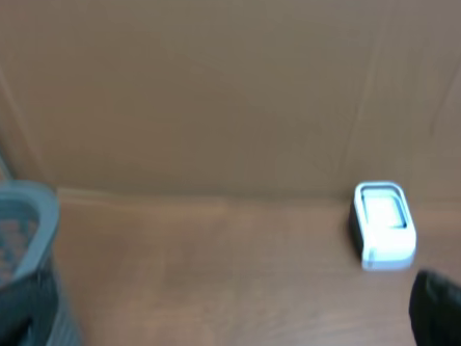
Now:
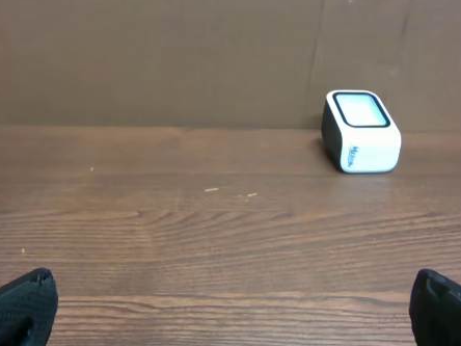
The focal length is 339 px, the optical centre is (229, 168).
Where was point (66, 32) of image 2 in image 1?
[134, 133]
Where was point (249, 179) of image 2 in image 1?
[286, 271]
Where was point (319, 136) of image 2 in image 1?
[347, 212]
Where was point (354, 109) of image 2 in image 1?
[377, 207]
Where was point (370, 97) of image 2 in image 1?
[393, 190]
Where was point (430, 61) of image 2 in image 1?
[455, 151]
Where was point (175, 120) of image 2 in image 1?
[224, 193]
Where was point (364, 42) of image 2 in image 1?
[393, 138]
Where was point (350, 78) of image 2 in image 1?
[378, 164]
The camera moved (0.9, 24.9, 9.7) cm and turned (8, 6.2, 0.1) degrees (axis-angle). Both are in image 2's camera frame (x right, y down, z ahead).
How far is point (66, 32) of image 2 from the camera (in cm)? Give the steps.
Match in image 1: (134, 133)
Lens distortion: small
With the camera's turn undone = (134, 133) rotated by (-8, -6.2, -0.1) degrees = (94, 180)
Shift in y = 180 − 32 = 148 px
Pixels from centre = 180 − 168 = 12 px
Depth = (focal length × move down − pixels from centre × move ahead) ÷ shift = (339 × 24.9 − 12 × 9.7) ÷ 148 = (8441.1 − 116.4) ÷ 148 = 8324.7 ÷ 148 = 56.2 cm
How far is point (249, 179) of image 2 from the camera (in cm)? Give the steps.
Match in image 1: (286, 271)
Lens distortion: small
With the camera's turn undone = (286, 271) rotated by (-8, -6.2, -0.1) degrees = (251, 324)
Shift in y = 324 − 179 = 145 px
Pixels from centre = 324 − 168 = 156 px
Depth = (focal length × move down − pixels from centre × move ahead) ÷ shift = (339 × 24.9 − 156 × 9.7) ÷ 145 = (8441.1 − 1513.2) ÷ 145 = 6927.9 ÷ 145 = 47.8 cm
